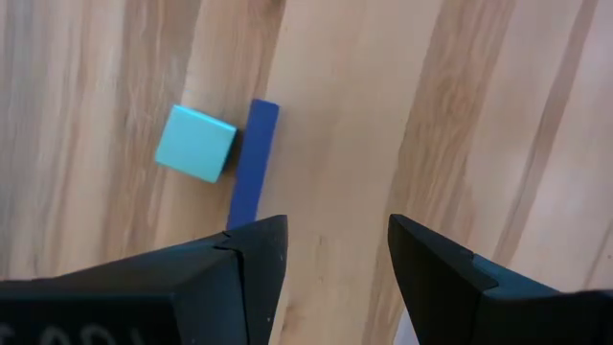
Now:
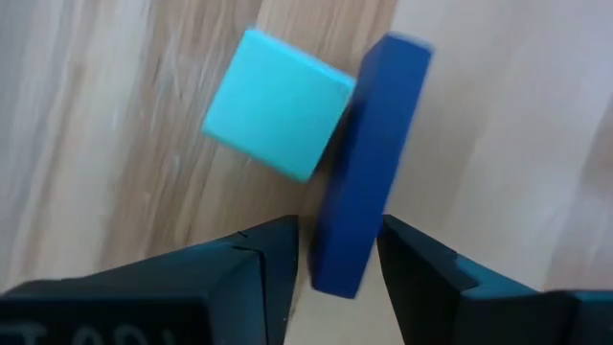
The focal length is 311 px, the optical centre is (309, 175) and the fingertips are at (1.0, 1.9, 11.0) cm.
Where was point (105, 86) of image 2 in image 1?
[94, 134]
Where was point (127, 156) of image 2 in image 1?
[112, 174]
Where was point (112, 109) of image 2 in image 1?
[99, 149]
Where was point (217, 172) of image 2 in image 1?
[170, 178]
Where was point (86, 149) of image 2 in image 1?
[85, 173]
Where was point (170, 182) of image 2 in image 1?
[141, 186]
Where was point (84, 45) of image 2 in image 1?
[78, 111]
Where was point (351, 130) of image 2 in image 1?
[239, 153]
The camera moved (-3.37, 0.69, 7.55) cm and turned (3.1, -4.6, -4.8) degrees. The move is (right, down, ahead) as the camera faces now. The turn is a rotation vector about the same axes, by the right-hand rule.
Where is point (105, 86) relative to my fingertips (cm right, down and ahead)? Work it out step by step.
Same point in image 1: (94, 134)
Lens distortion: small
With the camera's turn undone = (94, 134) rotated by (-3.1, 4.6, 4.8) degrees = (133, 137)
Parallax in y = 137 - 86 = 51 px
Pixels from centre = 137 - 175 = -38 px
Depth = (focal length * move down - pixels from centre * move ahead) / parallax = (311 * 0.69 - (-38) * 7.55) / 51 = (214.59 - (-286.9)) / 51 = 501.49 / 51 = 9.8 cm
Right of the camera = (x - centre x) * depth / focal length = (105 - 309) * 9.8 / 311 = -6.4 cm
Down from the camera = (y - centre y) * depth / focal length = (86 - 175) * 9.8 / 311 = -2.8 cm
Offset = (right, down, depth) - fingertips = (-6.4, -2.8, 9.8) - (1.0, 1.9, 11.0) = (-7.4, -4.7, -1.2) cm
Would closing now pinch that exact spot? no
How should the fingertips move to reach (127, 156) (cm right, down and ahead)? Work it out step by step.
Same point in image 1: (112, 174)
Lens distortion: small
With the camera's turn undone = (112, 174) rotated by (-3.1, 4.6, 4.8) degrees = (145, 176)
Parallax in y = 176 - 156 = 20 px
Pixels from centre = 176 - 175 = 1 px
Depth = (focal length * move down - pixels from centre * move ahead) / parallax = (311 * 0.69 - 1 * 7.55) / 20 = (214.59 - 7.55) / 20 = 207.04 / 20 = 10.4 cm
Right of the camera = (x - centre x) * depth / focal length = (127 - 309) * 10.4 / 311 = -6.1 cm
Down from the camera = (y - centre y) * depth / focal length = (156 - 175) * 10.4 / 311 = -0.6 cm
Offset = (right, down, depth) - fingertips = (-6.1, -0.6, 10.4) - (1.0, 1.9, 11.0) = (-7.1, -2.5, -0.6) cm
Would closing now pinch that exact spot? no
